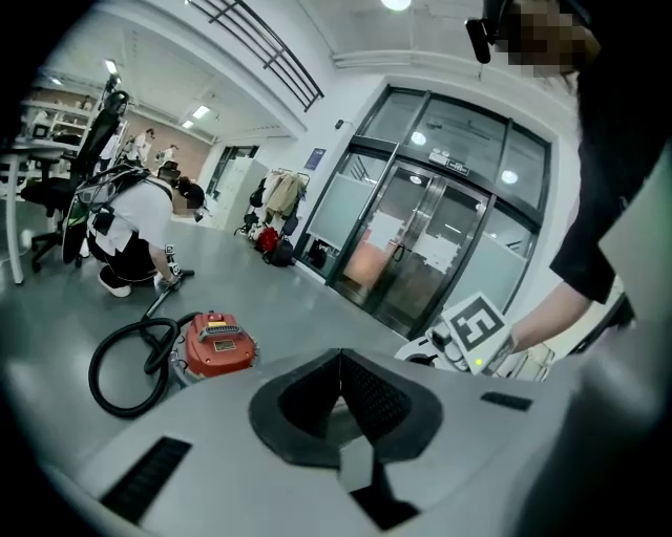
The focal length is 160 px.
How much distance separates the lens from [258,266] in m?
2.150

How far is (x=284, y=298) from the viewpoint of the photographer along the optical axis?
1733mm

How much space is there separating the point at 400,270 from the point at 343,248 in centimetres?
98.3

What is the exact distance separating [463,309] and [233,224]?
13.160 ft

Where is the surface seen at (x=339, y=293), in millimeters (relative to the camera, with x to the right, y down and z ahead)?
(9, 430, 2715)

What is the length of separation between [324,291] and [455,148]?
3364 millimetres

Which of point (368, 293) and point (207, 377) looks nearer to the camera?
point (207, 377)

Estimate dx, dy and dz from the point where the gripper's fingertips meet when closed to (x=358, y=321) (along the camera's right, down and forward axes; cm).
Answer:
(25.7, 67.3, 197.9)

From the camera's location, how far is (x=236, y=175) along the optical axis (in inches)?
117.02

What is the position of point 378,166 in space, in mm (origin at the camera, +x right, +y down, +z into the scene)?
(704, -1834, 2505)

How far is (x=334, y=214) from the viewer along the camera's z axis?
282.2cm

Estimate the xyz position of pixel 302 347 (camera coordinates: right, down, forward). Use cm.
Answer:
(-29.3, 64.3, 118.6)

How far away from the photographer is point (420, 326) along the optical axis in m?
2.108

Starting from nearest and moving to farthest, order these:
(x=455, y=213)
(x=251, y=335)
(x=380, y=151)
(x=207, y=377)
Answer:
(x=207, y=377)
(x=251, y=335)
(x=455, y=213)
(x=380, y=151)

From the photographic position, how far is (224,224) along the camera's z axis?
3.015 metres

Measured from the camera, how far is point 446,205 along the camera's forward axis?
200.8 centimetres

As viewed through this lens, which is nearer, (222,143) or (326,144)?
(326,144)

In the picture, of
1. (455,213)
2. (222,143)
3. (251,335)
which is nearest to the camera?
(251,335)

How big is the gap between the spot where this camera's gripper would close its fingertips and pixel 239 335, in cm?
54.8

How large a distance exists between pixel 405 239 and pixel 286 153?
3.083 metres

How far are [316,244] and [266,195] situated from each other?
126.8 centimetres

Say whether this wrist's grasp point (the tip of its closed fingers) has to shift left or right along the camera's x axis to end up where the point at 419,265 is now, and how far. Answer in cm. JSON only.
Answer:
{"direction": "right", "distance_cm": 117.2}

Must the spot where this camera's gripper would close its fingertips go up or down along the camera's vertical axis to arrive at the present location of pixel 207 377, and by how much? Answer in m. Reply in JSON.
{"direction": "down", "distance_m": 0.263}

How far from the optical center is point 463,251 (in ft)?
6.270

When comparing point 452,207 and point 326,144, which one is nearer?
point 452,207

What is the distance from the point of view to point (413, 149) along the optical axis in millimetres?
2114

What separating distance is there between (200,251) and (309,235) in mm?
1911
